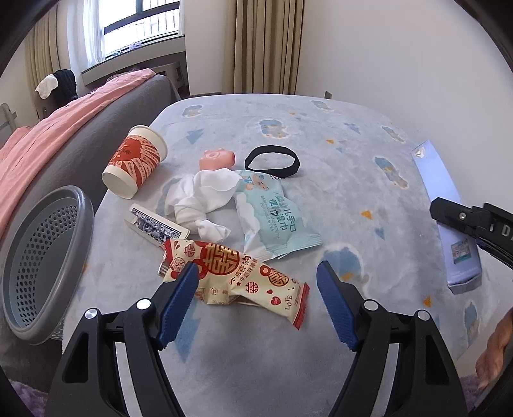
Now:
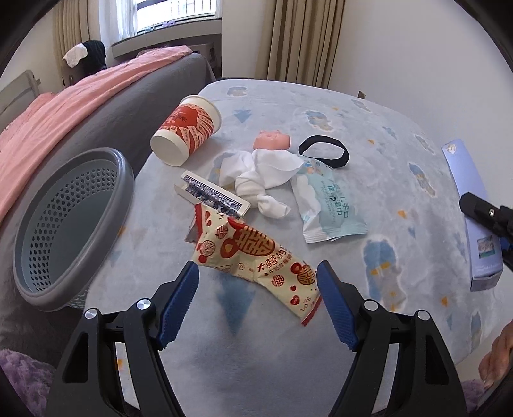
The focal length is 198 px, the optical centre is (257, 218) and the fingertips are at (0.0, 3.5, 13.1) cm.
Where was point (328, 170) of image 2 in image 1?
[274, 182]
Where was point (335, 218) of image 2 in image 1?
[278, 234]
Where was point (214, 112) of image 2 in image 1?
[158, 139]
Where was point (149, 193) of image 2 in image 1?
[106, 228]
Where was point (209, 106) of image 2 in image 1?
[152, 134]
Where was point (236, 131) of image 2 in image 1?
[186, 154]
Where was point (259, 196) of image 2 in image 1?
[197, 222]
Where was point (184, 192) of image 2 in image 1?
[133, 226]
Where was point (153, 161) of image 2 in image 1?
[109, 196]
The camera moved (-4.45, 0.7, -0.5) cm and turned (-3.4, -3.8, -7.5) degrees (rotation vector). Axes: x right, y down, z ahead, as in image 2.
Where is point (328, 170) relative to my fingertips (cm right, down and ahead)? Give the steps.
Match in image 1: (274, 182)
Lens distortion: too large to triangulate
Depth by eye ≈ 21.9 cm
Right of the camera ≈ 8.4 cm
Down from the camera ≈ -5.7 cm
From the fingertips = (right, down, depth) - fingertips = (8.4, -5.7, 21.9) - (0.0, 3.5, 13.1) = (8.4, -9.2, 8.8) cm
Between the fingers? no
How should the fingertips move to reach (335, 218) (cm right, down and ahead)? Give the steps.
Match in image 1: (278, 234)
Lens distortion: too large to triangulate
Depth by eye ≈ 17.7 cm
Right of the camera ≈ 7.3 cm
Down from the camera ≈ -0.1 cm
From the fingertips = (right, down, depth) - fingertips = (7.3, -0.1, 17.7) - (0.0, 3.5, 13.1) = (7.3, -3.6, 4.6) cm
Between the fingers? no
